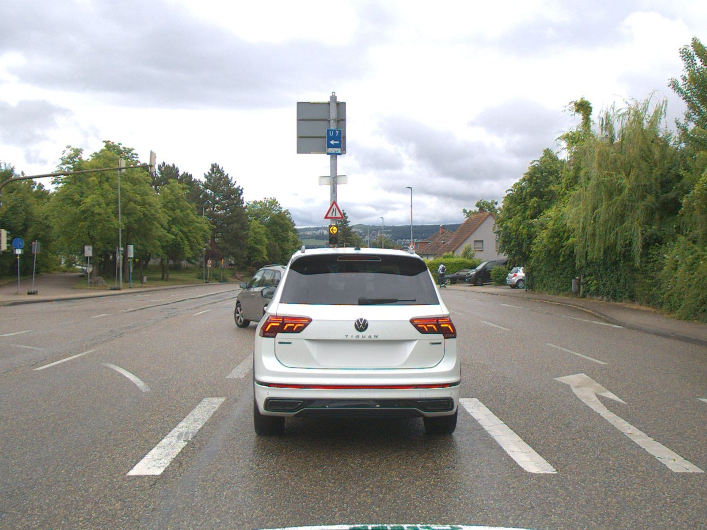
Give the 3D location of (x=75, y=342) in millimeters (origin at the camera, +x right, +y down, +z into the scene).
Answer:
(-5787, 1542, 14997)

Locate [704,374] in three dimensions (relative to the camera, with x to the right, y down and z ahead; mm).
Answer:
(5159, 1529, 10379)

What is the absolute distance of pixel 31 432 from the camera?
6738 millimetres

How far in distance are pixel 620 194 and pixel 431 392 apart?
2332 centimetres

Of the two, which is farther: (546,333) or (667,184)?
(667,184)

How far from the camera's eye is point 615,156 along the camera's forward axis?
26.6 meters

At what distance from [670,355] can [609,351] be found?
1.03 meters

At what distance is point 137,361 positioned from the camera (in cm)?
1182

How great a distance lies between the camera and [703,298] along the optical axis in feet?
61.9

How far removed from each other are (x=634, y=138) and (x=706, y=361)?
53.5 ft

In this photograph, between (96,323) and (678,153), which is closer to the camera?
(96,323)

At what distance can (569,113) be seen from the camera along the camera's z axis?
34330 mm

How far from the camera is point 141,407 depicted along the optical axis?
7.88 meters

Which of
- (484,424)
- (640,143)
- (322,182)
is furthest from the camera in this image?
(322,182)

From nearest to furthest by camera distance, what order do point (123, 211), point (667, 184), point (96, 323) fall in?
point (96, 323) → point (667, 184) → point (123, 211)

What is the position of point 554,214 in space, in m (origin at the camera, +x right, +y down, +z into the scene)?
(9.75, -2.34, 34.44)

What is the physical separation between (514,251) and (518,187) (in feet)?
11.8

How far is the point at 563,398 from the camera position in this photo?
828 centimetres

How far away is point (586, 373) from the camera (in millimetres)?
10115

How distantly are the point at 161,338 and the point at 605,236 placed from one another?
1735cm

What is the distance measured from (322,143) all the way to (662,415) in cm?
2295

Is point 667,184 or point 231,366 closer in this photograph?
point 231,366

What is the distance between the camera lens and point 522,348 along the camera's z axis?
1339cm
